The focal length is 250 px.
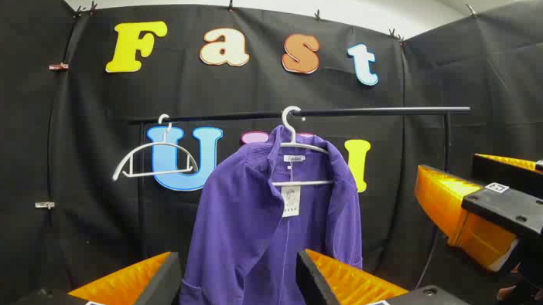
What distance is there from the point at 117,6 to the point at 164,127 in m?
0.893

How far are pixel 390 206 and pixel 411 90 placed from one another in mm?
711

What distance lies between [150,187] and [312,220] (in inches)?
28.77

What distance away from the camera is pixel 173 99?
39.44 inches

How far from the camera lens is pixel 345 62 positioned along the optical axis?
46.38 inches

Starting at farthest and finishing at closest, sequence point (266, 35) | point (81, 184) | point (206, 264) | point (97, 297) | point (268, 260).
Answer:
1. point (266, 35)
2. point (81, 184)
3. point (268, 260)
4. point (206, 264)
5. point (97, 297)

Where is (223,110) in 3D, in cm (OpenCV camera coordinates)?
(-20.9, -21.4, 106.5)

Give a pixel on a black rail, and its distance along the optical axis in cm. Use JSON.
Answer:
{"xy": [363, 111], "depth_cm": 51.8}

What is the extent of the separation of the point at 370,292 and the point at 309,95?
113.0 cm

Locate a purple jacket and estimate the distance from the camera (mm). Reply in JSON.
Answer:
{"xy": [254, 235], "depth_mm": 491}

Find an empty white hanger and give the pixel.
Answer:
[154, 157]

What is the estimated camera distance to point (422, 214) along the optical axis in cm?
106.9

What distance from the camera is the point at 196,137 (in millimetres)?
1013

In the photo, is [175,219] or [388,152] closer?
[175,219]

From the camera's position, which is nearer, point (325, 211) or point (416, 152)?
point (325, 211)

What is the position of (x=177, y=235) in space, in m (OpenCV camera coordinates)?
(-0.407, 0.433, 0.993)

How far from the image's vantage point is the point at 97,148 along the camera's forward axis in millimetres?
905

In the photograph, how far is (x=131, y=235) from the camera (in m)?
0.959

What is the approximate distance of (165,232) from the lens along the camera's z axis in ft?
3.227

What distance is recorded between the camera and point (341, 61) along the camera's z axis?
117.6 cm
